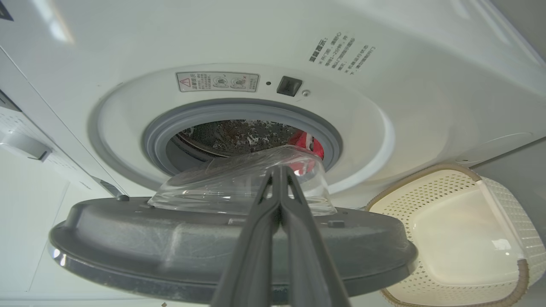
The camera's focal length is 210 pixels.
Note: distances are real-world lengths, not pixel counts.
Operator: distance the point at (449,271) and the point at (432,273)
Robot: The distance from the point at (449,271) to the point at (432,273) is 3.4 centimetres.
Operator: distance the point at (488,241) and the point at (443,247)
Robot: The distance from the point at (488,241) to the point at (443,247) is 7.7 centimetres.
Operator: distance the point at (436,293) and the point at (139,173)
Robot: The distance from the point at (436,293) to the point at (139,173) is 59.4 centimetres.
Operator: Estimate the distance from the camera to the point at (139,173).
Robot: From the lens, the point at (139,173) is about 36.5 centimetres away.
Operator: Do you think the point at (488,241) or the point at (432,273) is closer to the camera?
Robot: In the depth comparison of the point at (488,241) and the point at (432,273), the closer one is the point at (488,241).
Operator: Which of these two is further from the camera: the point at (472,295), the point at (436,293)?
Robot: Of the two, the point at (472,295) and the point at (436,293), the farther is the point at (436,293).
